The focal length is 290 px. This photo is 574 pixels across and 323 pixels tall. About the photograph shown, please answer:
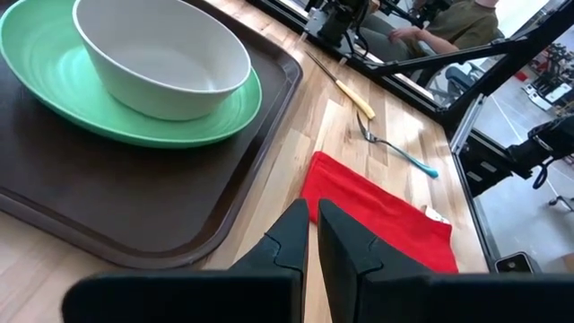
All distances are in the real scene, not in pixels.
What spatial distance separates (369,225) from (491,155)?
58.3 centimetres

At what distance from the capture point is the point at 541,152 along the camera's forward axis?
2.354 ft

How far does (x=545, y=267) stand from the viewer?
2320 millimetres

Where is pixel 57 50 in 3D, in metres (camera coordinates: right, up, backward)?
(-0.237, 0.117, -0.295)

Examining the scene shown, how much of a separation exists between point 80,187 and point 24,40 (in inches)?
6.24

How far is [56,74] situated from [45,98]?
0.079 meters

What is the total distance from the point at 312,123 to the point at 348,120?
9.4 cm

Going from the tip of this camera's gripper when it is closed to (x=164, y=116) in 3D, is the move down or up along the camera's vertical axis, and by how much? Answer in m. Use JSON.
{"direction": "up", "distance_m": 0.067}

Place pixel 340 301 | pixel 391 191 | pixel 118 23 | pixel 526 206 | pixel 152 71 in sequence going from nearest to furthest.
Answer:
pixel 340 301 → pixel 118 23 → pixel 152 71 → pixel 391 191 → pixel 526 206

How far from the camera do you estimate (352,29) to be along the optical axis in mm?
669

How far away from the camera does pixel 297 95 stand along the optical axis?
0.496m

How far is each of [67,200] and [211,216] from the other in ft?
0.367

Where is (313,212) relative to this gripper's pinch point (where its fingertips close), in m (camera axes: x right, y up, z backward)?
(-0.002, 0.004, 0.015)

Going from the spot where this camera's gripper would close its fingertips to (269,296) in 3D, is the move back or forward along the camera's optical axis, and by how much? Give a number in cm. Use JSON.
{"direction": "back", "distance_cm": 7.5}

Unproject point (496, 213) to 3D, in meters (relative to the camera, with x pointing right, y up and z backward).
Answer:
(1.840, -0.433, -2.548)

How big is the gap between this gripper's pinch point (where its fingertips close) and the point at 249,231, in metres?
0.188

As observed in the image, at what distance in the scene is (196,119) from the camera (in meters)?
0.319

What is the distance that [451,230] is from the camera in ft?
1.363

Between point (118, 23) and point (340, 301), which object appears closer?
point (340, 301)

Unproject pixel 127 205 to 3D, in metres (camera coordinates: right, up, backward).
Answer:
(-0.135, -0.035, -0.242)

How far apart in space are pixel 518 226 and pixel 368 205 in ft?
9.798

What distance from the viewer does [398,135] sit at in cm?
58.4

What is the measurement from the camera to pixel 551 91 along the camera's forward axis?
4.149 meters

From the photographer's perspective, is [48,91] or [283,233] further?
[48,91]

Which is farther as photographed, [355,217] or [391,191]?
[391,191]

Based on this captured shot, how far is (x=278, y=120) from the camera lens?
382 mm

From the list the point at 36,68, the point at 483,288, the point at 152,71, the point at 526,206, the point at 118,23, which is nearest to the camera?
the point at 483,288
